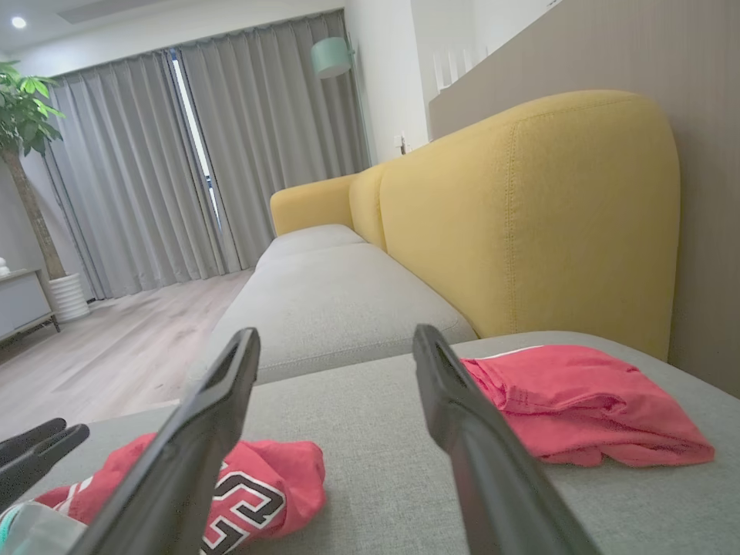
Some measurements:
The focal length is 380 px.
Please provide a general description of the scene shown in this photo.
The photo shows an indoor living area with a long sofa that has grey seating and a yellow backrest, on which red and pinkish-red fabric items are lying. Grey curtains cover the far side of the room, and a potted plant stands on the left. Dark gripper fingers extend into the foreground.

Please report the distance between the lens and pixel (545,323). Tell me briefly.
Roughly 2.1 ft.

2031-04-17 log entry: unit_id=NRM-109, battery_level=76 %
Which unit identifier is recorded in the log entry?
NRM-109

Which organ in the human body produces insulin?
The pancreas

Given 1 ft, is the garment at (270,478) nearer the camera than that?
Yes.

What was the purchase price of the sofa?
The photo cannot show that.

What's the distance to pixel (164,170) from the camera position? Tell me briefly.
Roughly 11.1 ft from the viewpoint.

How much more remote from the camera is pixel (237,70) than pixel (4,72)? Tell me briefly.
Around 2.9 ft deeper.

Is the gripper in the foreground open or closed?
The gripper is open.

